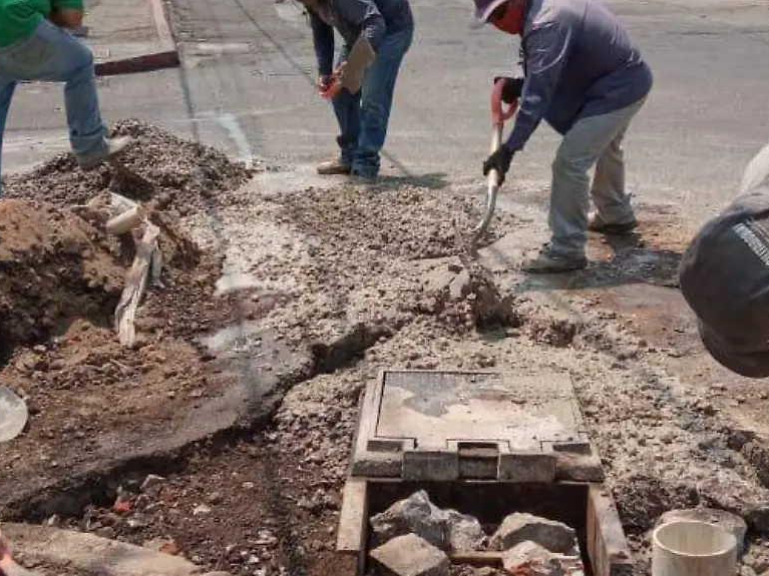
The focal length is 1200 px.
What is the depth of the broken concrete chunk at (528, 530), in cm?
335.0
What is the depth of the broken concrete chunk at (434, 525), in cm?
337.1
